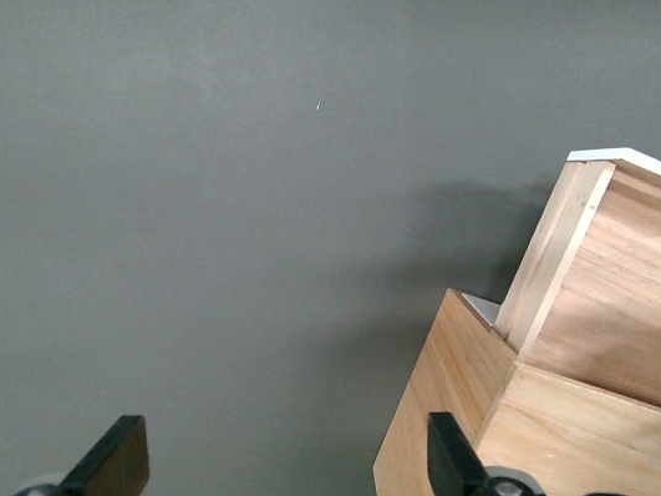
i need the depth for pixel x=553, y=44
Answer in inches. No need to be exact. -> 20 inches.
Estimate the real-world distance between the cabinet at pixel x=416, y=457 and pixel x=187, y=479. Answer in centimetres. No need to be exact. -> 32 centimetres.
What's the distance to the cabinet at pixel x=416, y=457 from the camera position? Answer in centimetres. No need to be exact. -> 49 centimetres.
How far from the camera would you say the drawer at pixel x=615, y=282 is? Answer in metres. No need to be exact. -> 0.44 metres.
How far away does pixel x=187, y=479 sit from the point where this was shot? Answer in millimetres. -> 619 millimetres.
